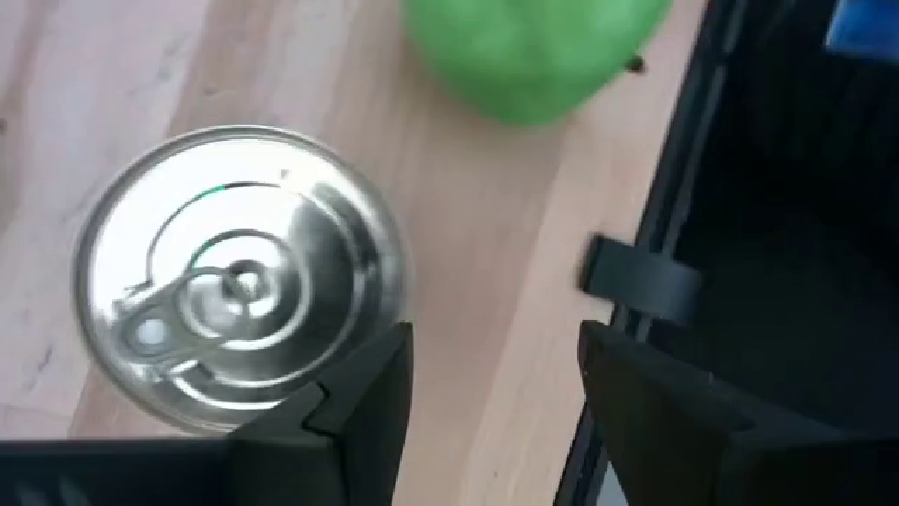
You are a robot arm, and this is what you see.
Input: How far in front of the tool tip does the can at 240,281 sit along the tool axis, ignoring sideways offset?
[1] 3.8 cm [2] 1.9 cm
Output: 2
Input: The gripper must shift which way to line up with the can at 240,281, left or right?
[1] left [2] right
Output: 1
